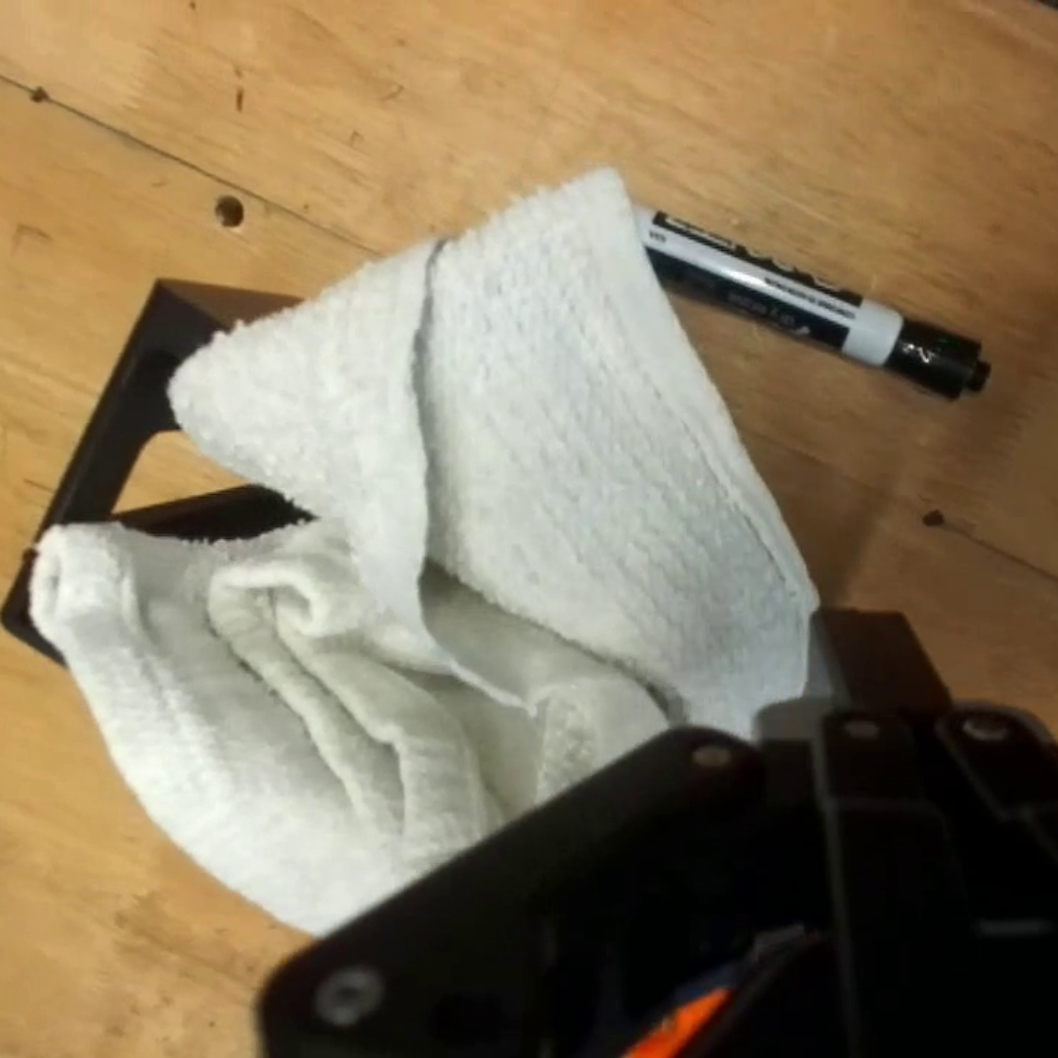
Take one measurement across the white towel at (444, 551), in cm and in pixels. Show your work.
Physical size ≈ 13.2 cm
Endpoints: (96, 718), (727, 417)
Apparent size = √((727 − 96)² + (718 − 417)²) = 699 px
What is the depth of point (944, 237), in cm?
31.4
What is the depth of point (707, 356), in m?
0.326
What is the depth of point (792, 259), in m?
0.319
